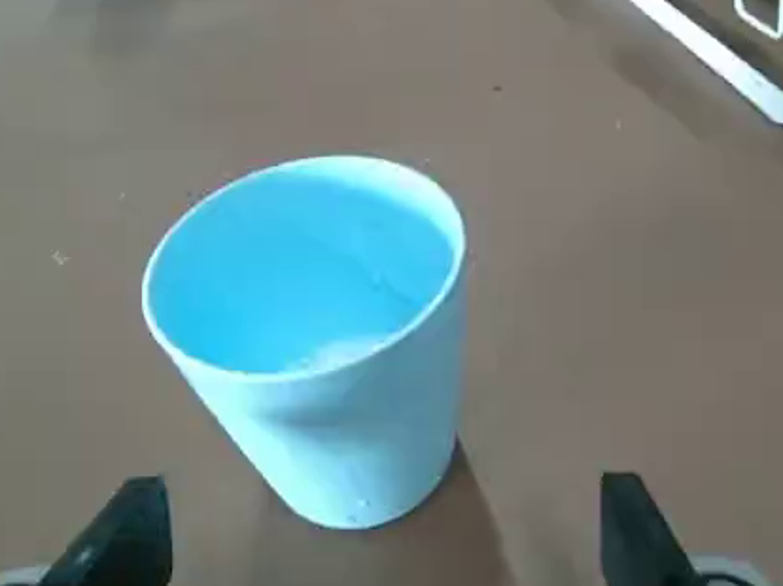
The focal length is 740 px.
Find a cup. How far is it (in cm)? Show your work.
Location: (305, 290)
Edges: (298, 514), (305, 160)
Apparent size = √((305 − 298)² + (514 − 160)²) = 354 px
Real size ≈ 9.6 cm
Depth = focal length × real size ÷ apparent size = 740 × 9.6 ÷ 354 = 20.1 cm
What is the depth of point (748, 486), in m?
0.20
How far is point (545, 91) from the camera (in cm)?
37.4
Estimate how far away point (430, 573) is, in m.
0.19
